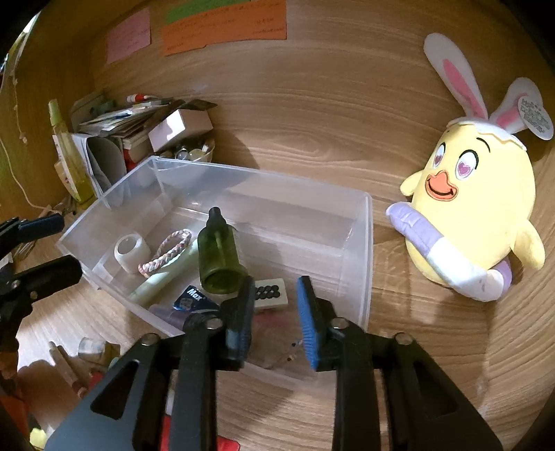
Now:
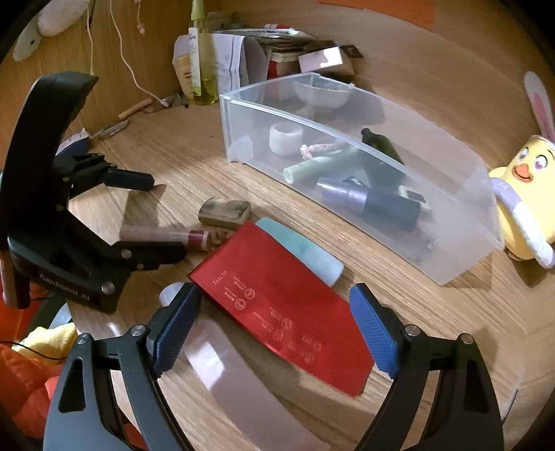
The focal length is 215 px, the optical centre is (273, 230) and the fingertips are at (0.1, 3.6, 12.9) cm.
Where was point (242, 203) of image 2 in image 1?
[101, 343]
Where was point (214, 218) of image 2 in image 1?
[87, 359]
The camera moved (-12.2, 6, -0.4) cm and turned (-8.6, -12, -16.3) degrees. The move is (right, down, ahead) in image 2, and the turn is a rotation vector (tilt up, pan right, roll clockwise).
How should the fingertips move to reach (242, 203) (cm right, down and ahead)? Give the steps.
Same point in image 1: (101, 343)
Lens distortion: too large to triangulate
Estimated depth ≈ 17.5 cm
Right of the camera = (x − centre x) × depth / focal length = (242 − 273) × 17.5 / 215 = -2.5 cm
Down from the camera = (y − centre y) × depth / focal length = (203 − 230) × 17.5 / 215 = -2.2 cm
From the fingertips = (right, down, depth) − fingertips = (-2.5, -2.2, 17.5) − (0.1, 3.6, 12.9) = (-2.6, -5.8, 4.6) cm
Is that point where the fingertips would close? no
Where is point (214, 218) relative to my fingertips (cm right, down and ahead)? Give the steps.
Same point in image 1: (87, 359)
Lens distortion: too large to triangulate
Estimated depth ≈ 16.6 cm
Right of the camera ≈ -4.7 cm
Down from the camera ≈ -1.0 cm
From the fingertips = (right, down, depth) − fingertips = (-4.7, -1.0, 16.6) − (0.1, 3.6, 12.9) = (-4.8, -4.6, 3.7) cm
Is that point where the fingertips would close? no
